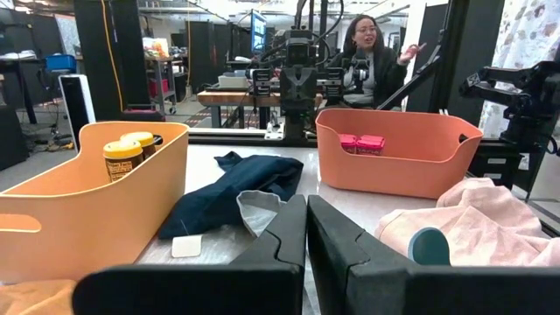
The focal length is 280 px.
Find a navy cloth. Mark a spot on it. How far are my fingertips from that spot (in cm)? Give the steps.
Where the fingertips would meet: pixel (308, 209), depth ≈ 11.0 cm
Navy cloth: pixel (205, 210), depth ≈ 41.6 cm
Ahead = object depth - fingertip depth = 41.6 - 11.0 = 30.6 cm
Right of the fingertips ≈ -12.3 cm
Down from the fingertips ≈ 5.5 cm
Total distance = √(ahead² + right² + down²) = √(30.6² + (-12.3)² + 5.5²) = 33.4 cm
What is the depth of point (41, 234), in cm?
26.0
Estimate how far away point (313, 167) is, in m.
0.63
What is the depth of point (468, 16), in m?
0.65
